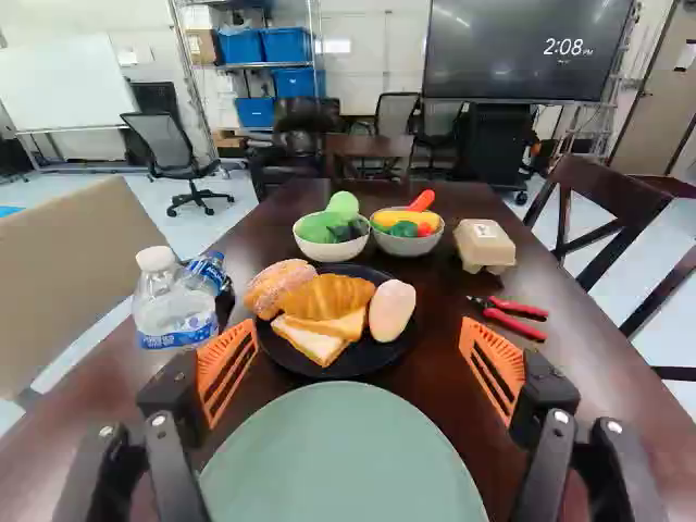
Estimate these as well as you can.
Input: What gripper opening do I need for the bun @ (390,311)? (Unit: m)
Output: Around 0.062 meters, I'd say.
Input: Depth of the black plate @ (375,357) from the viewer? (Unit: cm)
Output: It's about 35.5 centimeters away.
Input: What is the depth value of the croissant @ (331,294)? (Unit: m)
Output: The depth is 0.354 meters.
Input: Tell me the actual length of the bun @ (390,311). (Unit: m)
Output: I'd put the bun @ (390,311) at 0.098 meters.
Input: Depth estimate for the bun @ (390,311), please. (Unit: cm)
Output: Estimated at 36.8 centimeters.
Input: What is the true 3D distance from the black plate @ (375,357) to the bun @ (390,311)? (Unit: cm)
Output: ~6.6 centimeters
